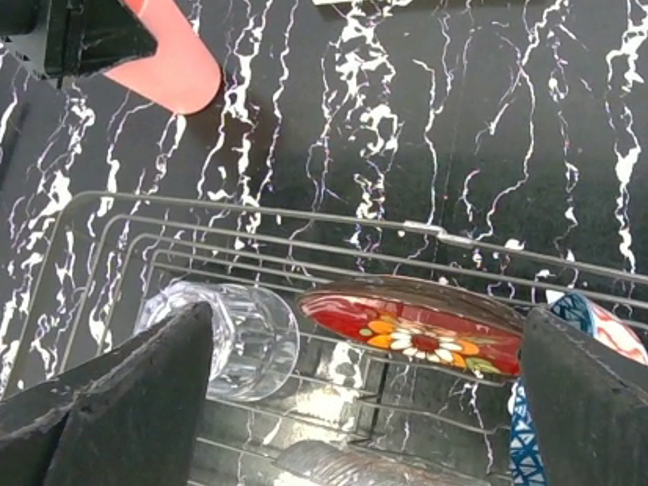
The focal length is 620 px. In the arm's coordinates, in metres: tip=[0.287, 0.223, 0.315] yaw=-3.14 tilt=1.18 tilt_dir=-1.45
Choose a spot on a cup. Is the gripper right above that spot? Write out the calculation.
Cup: at (254, 323)
Where the gripper would land: (487, 390)
Gap right in the image ~ -0.133 m
Gap up in the image ~ 0.039 m
Image right, in the arm's axes = (cos(yaw), sin(yaw)) = (cos(-3.14), sin(-3.14)) = (-1.000, -0.002)
Image up, in the arm's axes = (-sin(yaw), cos(yaw)) = (0.002, -1.000)
Move = gap right * image right + gap up * image up = -0.133 * (-1.000, -0.002) + 0.039 * (0.002, -1.000) = (0.133, -0.039) m
Goal = tip + move = (0.287, 0.223) + (0.133, -0.039) = (0.420, 0.184) m
Length of the move = sqrt(0.133**2 + (-0.039)**2) = 0.139 m
Lined up (within 0.02 m)? 0.139 >= 0.02, so no
